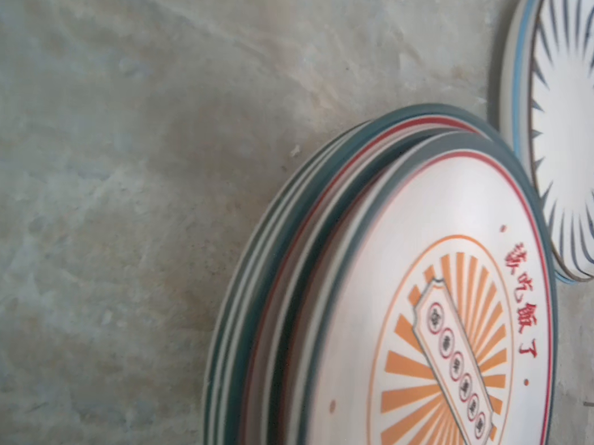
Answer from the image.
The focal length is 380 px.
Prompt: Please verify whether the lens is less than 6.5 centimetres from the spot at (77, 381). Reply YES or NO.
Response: NO

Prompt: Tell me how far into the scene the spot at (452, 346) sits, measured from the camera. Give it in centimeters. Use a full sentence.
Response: The distance from the camera to the spot at (452, 346) is 14.6 centimetres.

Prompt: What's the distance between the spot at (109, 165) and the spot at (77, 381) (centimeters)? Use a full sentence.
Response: Taking depth into account, the spot at (109, 165) and the spot at (77, 381) are 5.4 centimetres apart.

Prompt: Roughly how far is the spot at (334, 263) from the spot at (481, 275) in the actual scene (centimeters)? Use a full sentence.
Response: A string stretched from the spot at (334, 263) to the spot at (481, 275) would measure 10.1 centimetres.

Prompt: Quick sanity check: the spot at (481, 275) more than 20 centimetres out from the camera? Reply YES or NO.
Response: NO

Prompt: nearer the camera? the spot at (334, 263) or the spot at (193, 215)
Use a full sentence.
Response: Between the spot at (334, 263) and the spot at (193, 215), the one that comes first in depth is the spot at (334, 263).

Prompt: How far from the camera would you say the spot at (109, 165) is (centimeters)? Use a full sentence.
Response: Seen from the camera, the spot at (109, 165) lies at a depth of 11.3 centimetres.

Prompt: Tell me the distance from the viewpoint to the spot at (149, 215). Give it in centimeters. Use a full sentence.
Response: The spot at (149, 215) is at a depth of 11.8 centimetres.

